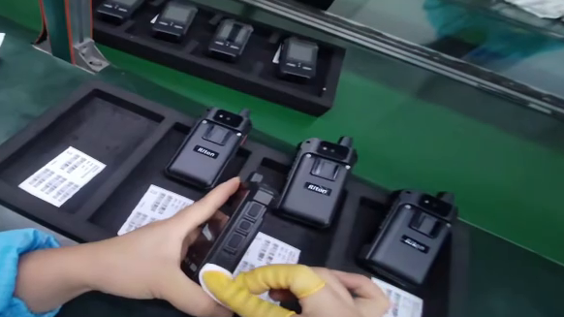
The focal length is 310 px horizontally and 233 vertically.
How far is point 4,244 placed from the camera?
6.83 inches

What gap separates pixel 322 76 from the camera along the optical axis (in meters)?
0.562

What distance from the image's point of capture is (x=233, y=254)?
0.747ft

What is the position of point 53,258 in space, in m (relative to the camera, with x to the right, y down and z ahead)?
(-0.155, 0.097, 0.186)

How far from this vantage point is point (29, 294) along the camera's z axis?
0.570ft

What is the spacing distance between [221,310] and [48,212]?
18.0 centimetres

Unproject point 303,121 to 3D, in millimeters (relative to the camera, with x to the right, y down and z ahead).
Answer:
(29, -76, 529)

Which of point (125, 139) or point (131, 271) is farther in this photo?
point (125, 139)

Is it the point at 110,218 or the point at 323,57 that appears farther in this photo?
the point at 323,57

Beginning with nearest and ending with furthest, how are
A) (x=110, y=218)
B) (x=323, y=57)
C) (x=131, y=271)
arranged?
(x=131, y=271) → (x=110, y=218) → (x=323, y=57)

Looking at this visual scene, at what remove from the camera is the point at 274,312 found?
192 mm

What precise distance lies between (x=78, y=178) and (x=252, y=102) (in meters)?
0.293

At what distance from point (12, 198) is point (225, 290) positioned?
0.215m

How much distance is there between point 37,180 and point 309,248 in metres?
0.303

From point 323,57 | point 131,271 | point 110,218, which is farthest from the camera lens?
point 323,57

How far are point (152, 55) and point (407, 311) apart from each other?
19.72 inches

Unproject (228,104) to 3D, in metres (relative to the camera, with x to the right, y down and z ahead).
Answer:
(-0.075, -0.105, 0.459)

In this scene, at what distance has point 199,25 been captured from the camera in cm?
53.4

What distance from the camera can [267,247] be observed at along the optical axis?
343mm

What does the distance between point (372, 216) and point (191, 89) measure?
304 mm

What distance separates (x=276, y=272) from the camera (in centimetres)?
21.0

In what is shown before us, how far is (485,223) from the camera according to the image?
39.41 inches
